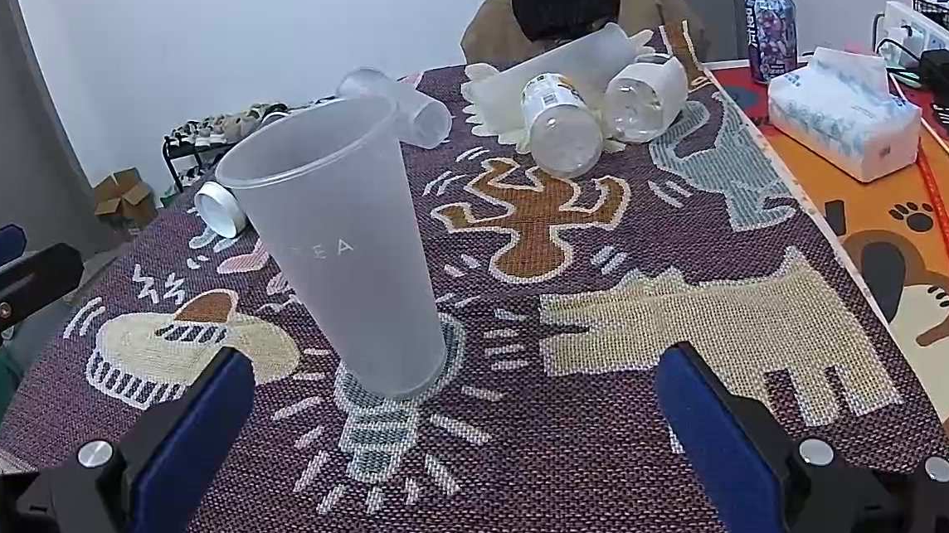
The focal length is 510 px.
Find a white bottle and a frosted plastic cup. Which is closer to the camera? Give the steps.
White bottle: at (566, 139), depth ≈ 42.1 cm
Frosted plastic cup: at (317, 181), depth ≈ 18.8 cm
Depths: 18.8 < 42.1
Closer: frosted plastic cup
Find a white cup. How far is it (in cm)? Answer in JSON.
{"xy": [215, 203], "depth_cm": 47.1}
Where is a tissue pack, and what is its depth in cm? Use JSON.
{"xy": [828, 106], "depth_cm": 34.3}
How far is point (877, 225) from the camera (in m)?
0.279
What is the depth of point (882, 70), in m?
0.287
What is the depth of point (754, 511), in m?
0.061
